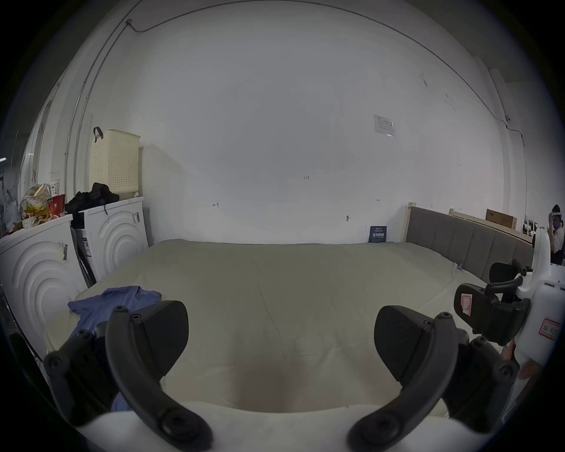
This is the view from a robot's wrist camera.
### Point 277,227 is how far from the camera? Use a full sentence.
The distance from the camera to point 277,227 is 1192 mm.

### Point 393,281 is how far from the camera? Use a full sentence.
The distance from the camera to point 393,281 is 634 mm.

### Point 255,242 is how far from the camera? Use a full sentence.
The distance from the camera to point 255,242 is 1208 mm.

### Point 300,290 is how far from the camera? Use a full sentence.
The distance from the camera to point 300,290 is 617 mm.

